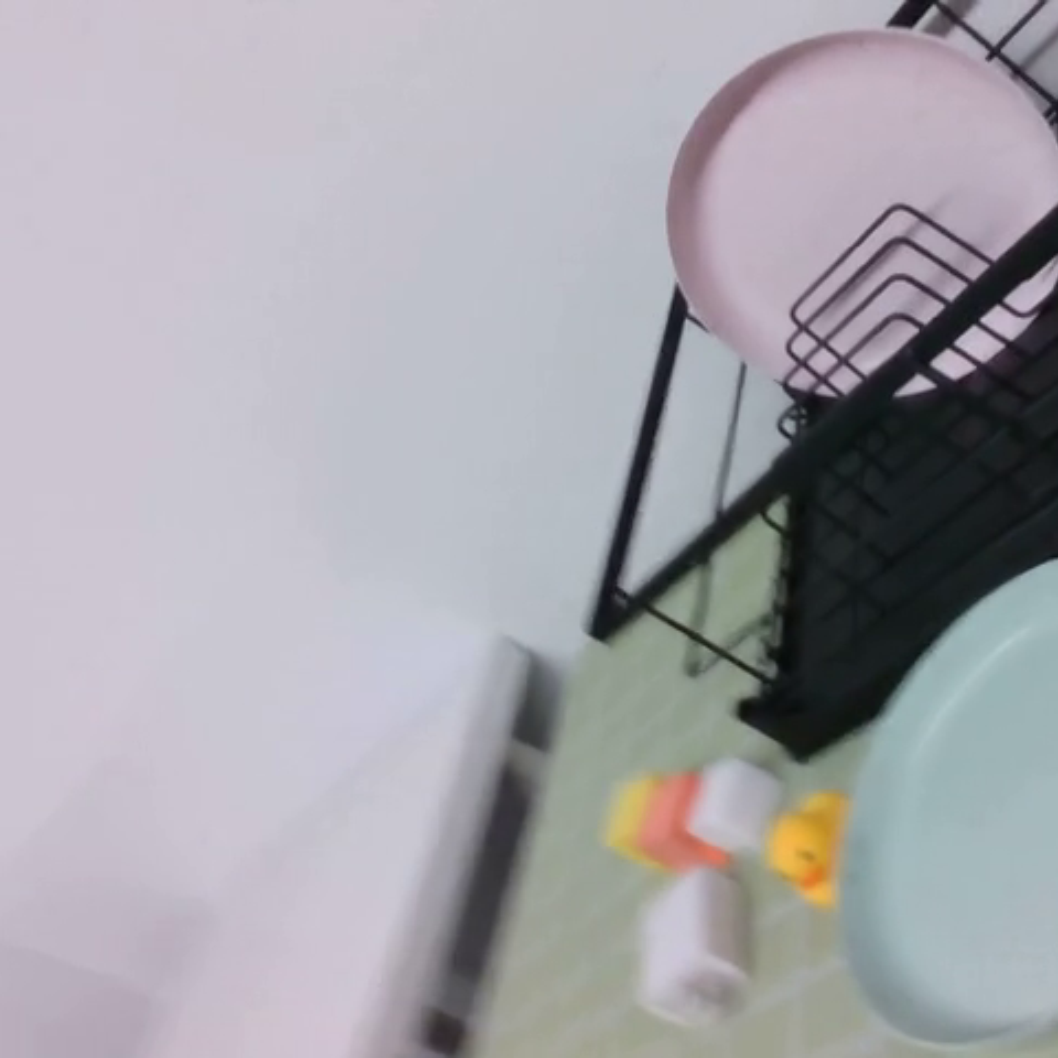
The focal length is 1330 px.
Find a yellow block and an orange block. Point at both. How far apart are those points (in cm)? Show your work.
Yellow block: at (631, 794), depth ≈ 68.6 cm
Orange block: at (666, 838), depth ≈ 65.0 cm
Gap in the image plane ≈ 2.4 cm
Depth gap = 68.6 - 65.0 = 3.6 cm
Distance = √(gap in the image plane² + depth gap²) = √(2.4² + 3.6²) = 4.3 cm
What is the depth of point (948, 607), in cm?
56.1
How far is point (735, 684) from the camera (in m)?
0.715
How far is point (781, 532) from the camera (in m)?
0.736
